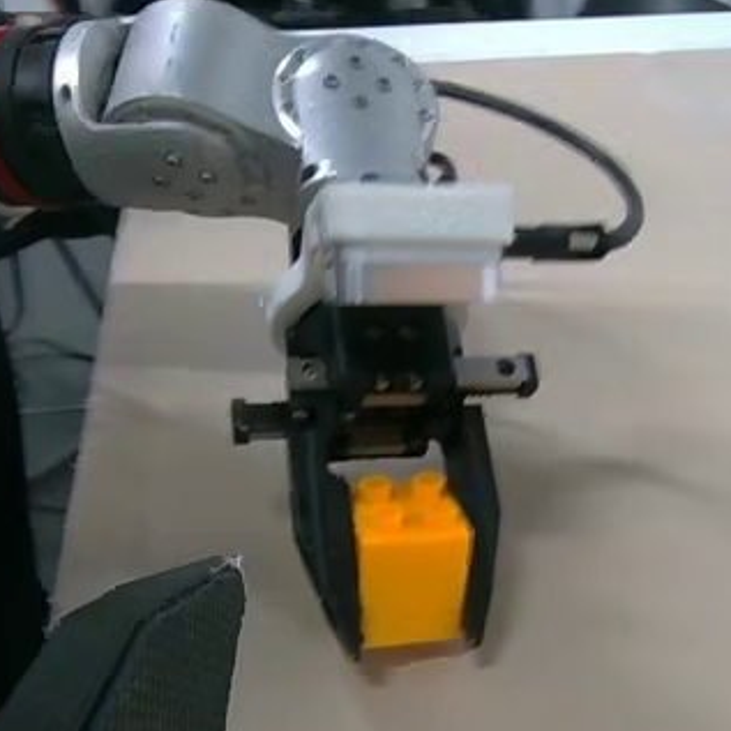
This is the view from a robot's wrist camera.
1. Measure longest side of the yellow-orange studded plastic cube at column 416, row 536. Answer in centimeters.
About 4.6 cm
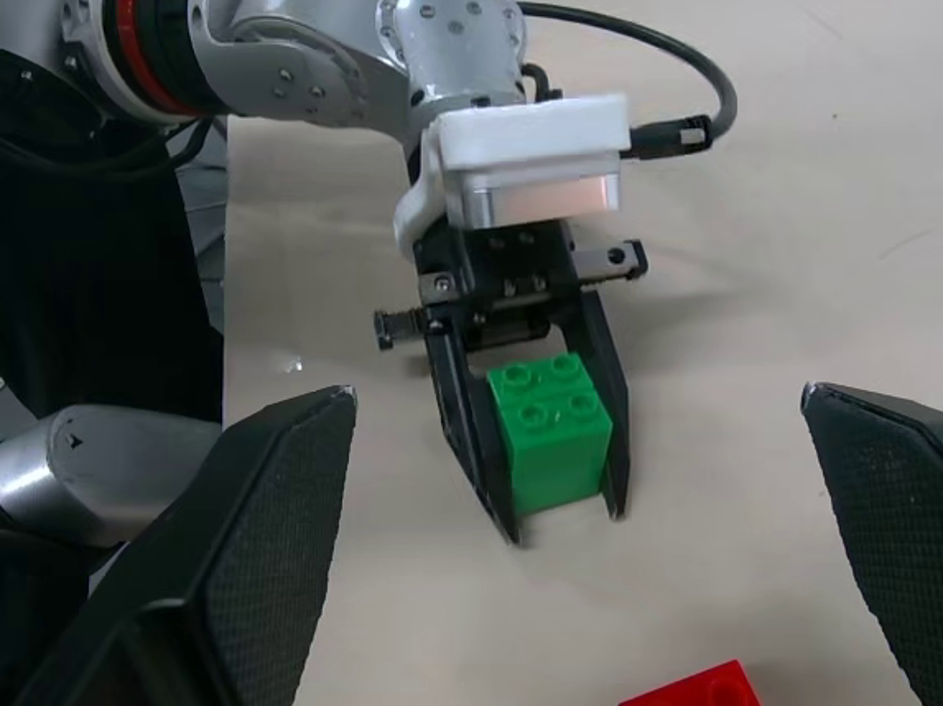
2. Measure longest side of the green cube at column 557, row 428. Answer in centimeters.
About 4.5 cm
